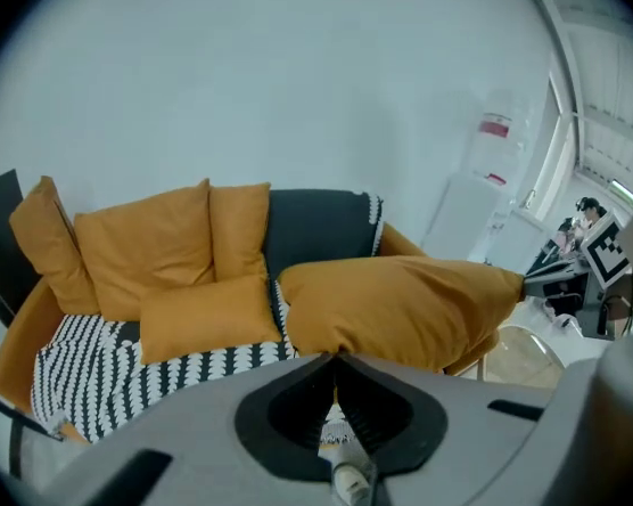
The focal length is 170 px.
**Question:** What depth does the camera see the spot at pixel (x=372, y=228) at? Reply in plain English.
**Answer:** I'd estimate 66.5 centimeters.

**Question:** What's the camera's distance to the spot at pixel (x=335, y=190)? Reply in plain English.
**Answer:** Its depth is about 61.1 centimeters.

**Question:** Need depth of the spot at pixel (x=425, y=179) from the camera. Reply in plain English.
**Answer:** About 70.7 centimeters.

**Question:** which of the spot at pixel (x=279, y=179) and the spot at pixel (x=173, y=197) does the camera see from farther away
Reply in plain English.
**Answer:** Looks like the spot at pixel (x=279, y=179).

